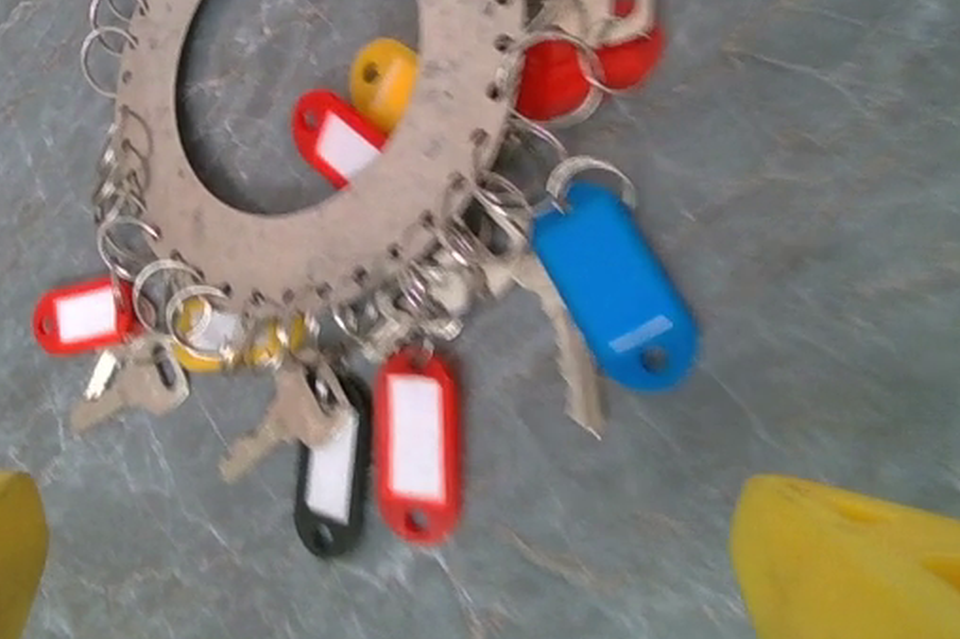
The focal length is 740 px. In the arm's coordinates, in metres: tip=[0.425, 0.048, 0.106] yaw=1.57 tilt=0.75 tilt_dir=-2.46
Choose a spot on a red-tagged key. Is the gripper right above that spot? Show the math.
Red-tagged key: at (418, 416)
Where the gripper would land: (582, 416)
Offset right in the picture ~ -0.039 m
Offset up in the picture ~ -0.002 m
Picture right, in the arm's axes = (cos(yaw), sin(yaw)) = (cos(1.57), sin(1.57)) = (0.001, 1.000)
Picture up, in the arm's axes = (-sin(yaw), cos(yaw)) = (-1.000, 0.001)
Move = offset right * picture right + offset up * picture up = -0.039 * (0.001, 1.000) + (-0.002) * (-1.000, 0.001) = (0.002, -0.039) m
Target = tip + move = (0.425, 0.048) + (0.002, -0.039) = (0.427, 0.009) m
Length of the move = sqrt(0.002**2 + (-0.039)**2) = 0.039 m
Lined up (within 0.02 m)? 0.039 >= 0.02, so no
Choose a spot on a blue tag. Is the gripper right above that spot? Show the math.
Blue tag: at (635, 322)
Where the gripper would land: (582, 416)
Offset right in the picture ~ 0.014 m
Offset up in the picture ~ 0.022 m
Picture right, in the arm's axes = (cos(yaw), sin(yaw)) = (cos(1.57), sin(1.57)) = (0.001, 1.000)
Picture up, in the arm's axes = (-sin(yaw), cos(yaw)) = (-1.000, 0.001)
Move = offset right * picture right + offset up * picture up = 0.014 * (0.001, 1.000) + 0.022 * (-1.000, 0.001) = (-0.022, 0.014) m
Target = tip + move = (0.425, 0.048) + (-0.022, 0.014) = (0.403, 0.062) m
Length of the move = sqrt((-0.022)**2 + 0.014**2) = 0.026 m
Lined up (within 0.02 m)? 0.026 >= 0.02, so no
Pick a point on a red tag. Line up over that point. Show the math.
Red tag: at (78, 320)
Where the gripper would land: (582, 416)
Offset right in the picture ~ -0.163 m
Offset up in the picture ~ 0.021 m
Picture right, in the arm's axes = (cos(yaw), sin(yaw)) = (cos(1.57), sin(1.57)) = (0.001, 1.000)
Picture up, in the arm's axes = (-sin(yaw), cos(yaw)) = (-1.000, 0.001)
Move = offset right * picture right + offset up * picture up = -0.163 * (0.001, 1.000) + 0.021 * (-1.000, 0.001) = (-0.021, -0.163) m
Target = tip + move = (0.425, 0.048) + (-0.021, -0.163) = (0.404, -0.115) m
Length of the move = sqrt((-0.021)**2 + (-0.163)**2) = 0.164 m
Already lined up (within 0.02 m)? 0.164 >= 0.02, so no
